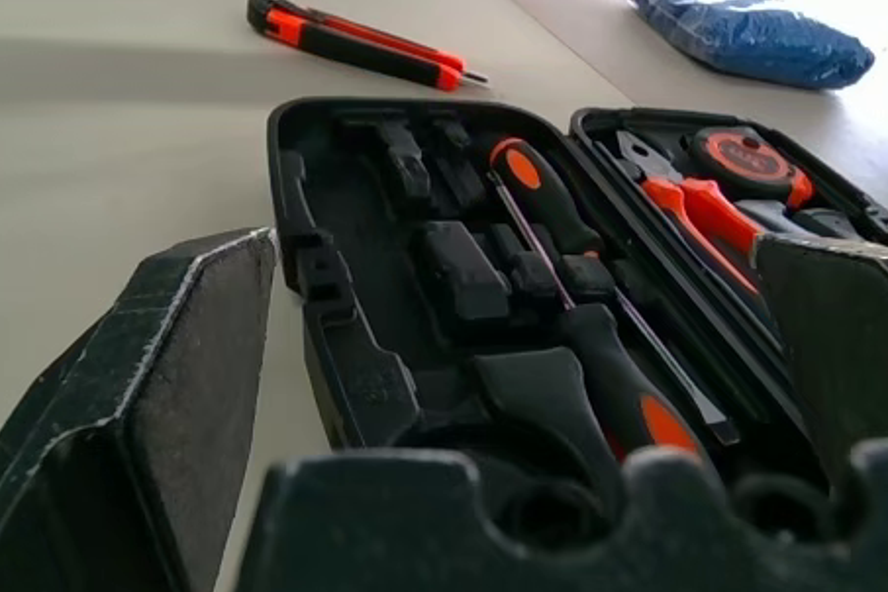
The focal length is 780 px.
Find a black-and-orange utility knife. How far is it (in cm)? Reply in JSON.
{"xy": [363, 42], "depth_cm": 44.6}
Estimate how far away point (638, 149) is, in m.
0.390
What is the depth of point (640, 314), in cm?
28.2
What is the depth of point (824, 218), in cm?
37.3
